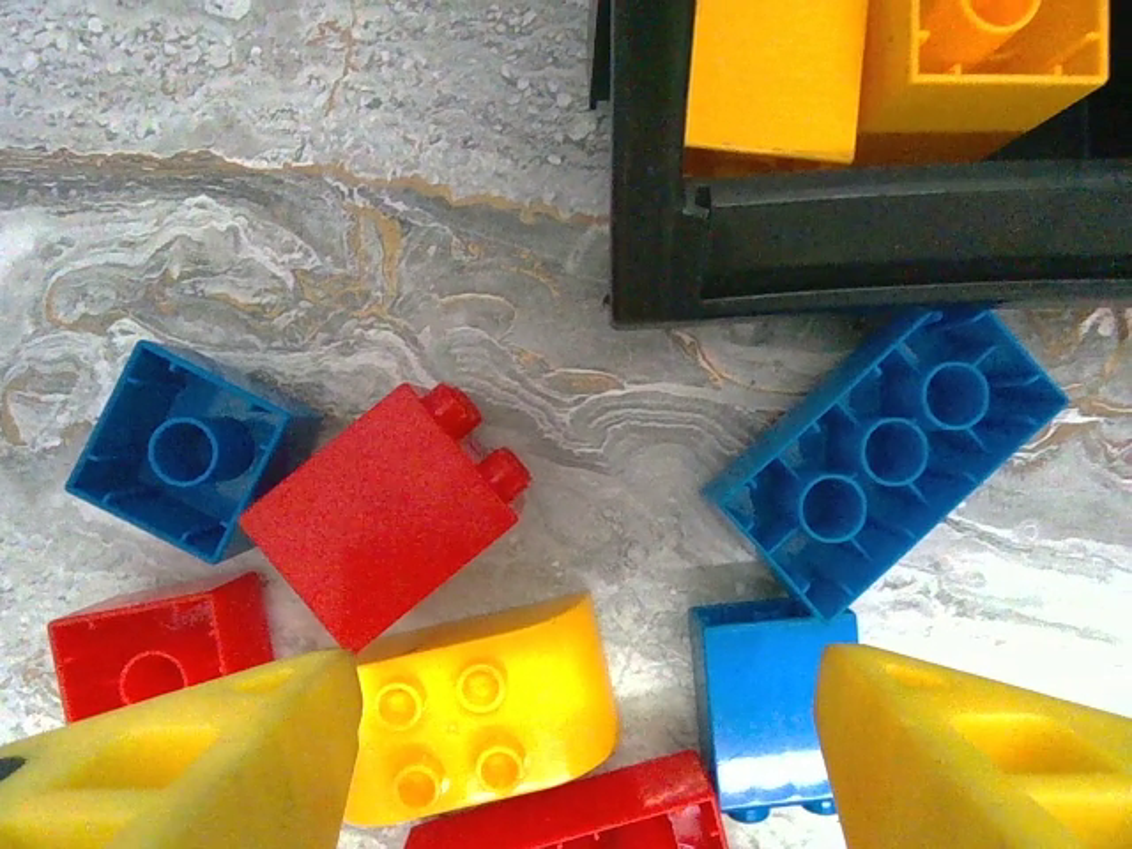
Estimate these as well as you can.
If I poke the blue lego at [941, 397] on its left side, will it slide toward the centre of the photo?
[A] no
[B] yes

[A] no

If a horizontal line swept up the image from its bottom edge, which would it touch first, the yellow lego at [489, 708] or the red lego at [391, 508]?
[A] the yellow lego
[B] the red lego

[A] the yellow lego

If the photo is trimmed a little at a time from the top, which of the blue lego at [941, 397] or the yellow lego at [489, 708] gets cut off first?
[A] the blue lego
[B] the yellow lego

[A] the blue lego

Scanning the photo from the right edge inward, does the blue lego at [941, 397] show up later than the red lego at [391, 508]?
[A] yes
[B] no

[B] no

